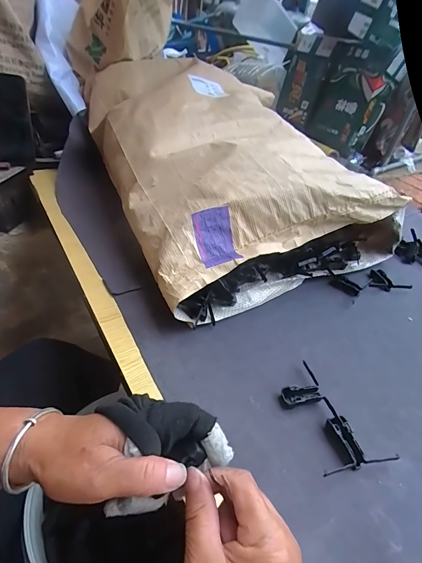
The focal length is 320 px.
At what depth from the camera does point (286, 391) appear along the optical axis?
35.9 cm

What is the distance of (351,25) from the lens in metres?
1.182

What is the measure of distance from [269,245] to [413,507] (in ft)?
1.036

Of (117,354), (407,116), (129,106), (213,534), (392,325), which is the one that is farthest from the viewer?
(407,116)

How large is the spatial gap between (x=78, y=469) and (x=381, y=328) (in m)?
0.444

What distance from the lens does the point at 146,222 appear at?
459 mm

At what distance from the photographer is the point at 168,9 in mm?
849

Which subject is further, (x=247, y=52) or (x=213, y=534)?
(x=247, y=52)

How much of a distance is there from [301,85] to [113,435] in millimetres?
1595

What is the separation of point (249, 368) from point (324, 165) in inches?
14.92

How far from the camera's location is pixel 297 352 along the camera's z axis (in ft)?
1.378

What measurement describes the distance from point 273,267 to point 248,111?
0.341 m

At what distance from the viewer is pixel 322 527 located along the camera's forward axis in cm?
27.1

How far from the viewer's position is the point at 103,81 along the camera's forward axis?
0.688 meters

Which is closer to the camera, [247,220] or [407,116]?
[247,220]

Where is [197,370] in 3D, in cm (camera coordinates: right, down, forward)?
(-1.5, 10.3, 36.8)

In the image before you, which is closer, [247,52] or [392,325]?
[392,325]

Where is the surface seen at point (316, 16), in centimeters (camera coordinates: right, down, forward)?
(41.8, -104.8, 125.5)

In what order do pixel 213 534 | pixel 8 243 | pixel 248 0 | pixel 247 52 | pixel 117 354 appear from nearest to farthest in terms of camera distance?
pixel 213 534, pixel 117 354, pixel 8 243, pixel 248 0, pixel 247 52

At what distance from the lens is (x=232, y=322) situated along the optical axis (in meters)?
0.438

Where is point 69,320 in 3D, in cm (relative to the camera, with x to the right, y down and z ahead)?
(-40.8, 11.4, 91.4)

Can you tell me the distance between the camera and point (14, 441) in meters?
0.223

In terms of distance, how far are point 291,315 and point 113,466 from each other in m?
0.331
